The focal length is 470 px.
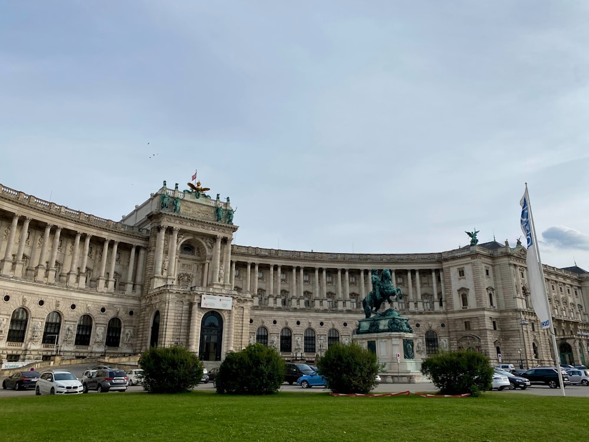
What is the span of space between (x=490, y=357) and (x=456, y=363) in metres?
51.7

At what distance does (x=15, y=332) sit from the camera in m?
51.6

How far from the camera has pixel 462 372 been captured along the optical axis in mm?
25234

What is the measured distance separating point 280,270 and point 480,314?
107 feet

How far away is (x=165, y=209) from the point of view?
6575cm

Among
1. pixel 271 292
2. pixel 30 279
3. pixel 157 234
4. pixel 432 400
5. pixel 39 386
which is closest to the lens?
pixel 432 400

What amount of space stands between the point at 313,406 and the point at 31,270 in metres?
47.7

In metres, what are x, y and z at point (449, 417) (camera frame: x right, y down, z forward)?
(5.61, 7.09, 17.08)

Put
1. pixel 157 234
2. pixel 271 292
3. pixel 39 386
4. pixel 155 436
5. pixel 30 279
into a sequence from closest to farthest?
pixel 155 436
pixel 39 386
pixel 30 279
pixel 157 234
pixel 271 292

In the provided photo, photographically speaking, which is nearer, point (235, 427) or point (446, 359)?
point (235, 427)

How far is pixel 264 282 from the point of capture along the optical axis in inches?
3123

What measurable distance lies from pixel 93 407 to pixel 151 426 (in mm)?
6167

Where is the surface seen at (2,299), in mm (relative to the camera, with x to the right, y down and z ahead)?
(-31263, 8423, 50656)

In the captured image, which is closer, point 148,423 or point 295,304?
point 148,423

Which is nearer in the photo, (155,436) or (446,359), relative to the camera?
(155,436)

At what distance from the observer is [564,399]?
2311cm

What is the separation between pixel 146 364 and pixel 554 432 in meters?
21.1

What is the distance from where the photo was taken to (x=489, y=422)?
53.0ft

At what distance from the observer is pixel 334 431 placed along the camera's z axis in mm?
14570

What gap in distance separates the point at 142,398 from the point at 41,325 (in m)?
36.6

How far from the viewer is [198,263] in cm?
6938

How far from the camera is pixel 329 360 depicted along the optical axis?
26938mm

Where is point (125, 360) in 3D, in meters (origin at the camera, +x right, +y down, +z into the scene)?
(-18.59, 15.29, 51.91)
